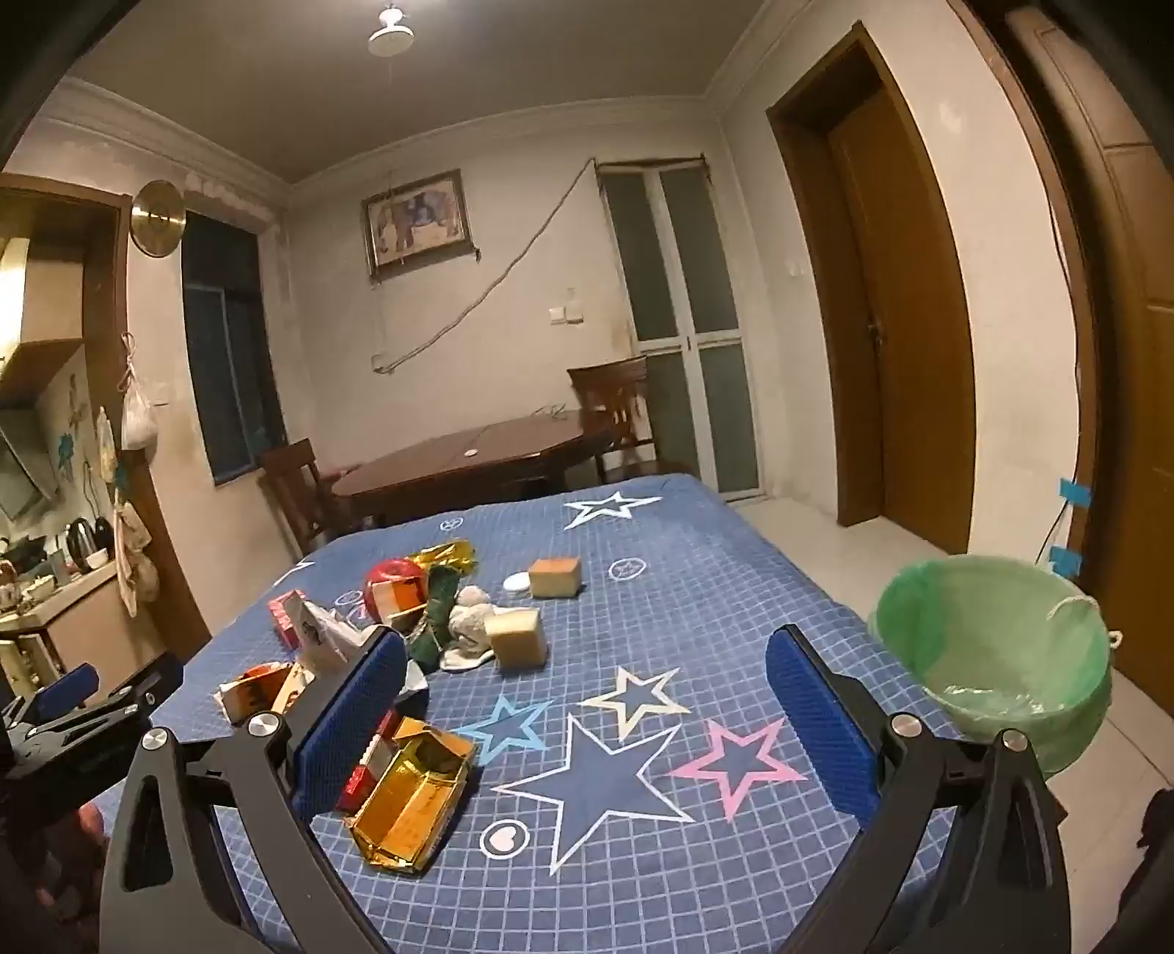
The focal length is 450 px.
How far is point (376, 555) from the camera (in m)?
0.690
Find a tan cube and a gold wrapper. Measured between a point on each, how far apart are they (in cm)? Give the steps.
Tan cube: at (515, 634), depth ≈ 33.6 cm
Gold wrapper: at (397, 829), depth ≈ 18.2 cm
Difference in the image plane ≈ 9.0 cm
Depth difference = 33.6 − 18.2 = 15.4 cm
Distance = √(difference in the image plane² + depth difference²) = √(9.0² + 15.4²) = 17.8 cm
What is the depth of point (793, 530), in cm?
217.9
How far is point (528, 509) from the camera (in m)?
0.763
